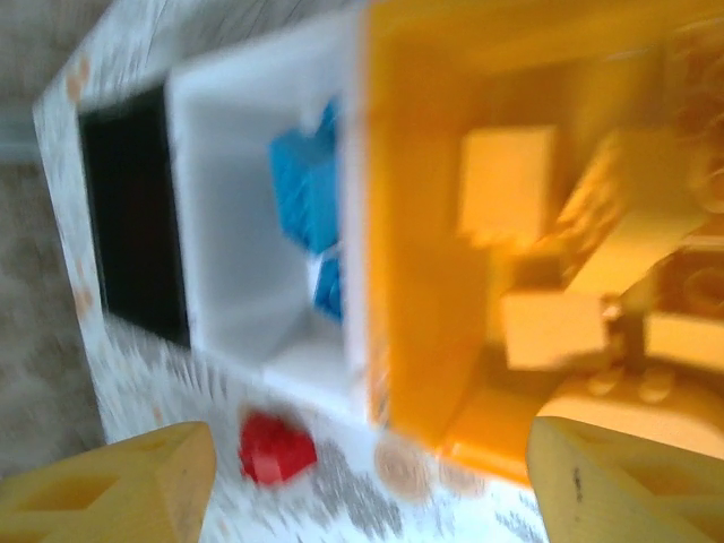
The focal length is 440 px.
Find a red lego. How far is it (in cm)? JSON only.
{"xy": [275, 451], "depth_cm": 29.5}
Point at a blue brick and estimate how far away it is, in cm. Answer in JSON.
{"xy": [302, 158], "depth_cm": 20.9}
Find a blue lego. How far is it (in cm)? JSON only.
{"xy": [328, 296], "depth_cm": 24.1}
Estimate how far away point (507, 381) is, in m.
0.205
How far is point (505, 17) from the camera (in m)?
0.119
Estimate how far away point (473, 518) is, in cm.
23.6
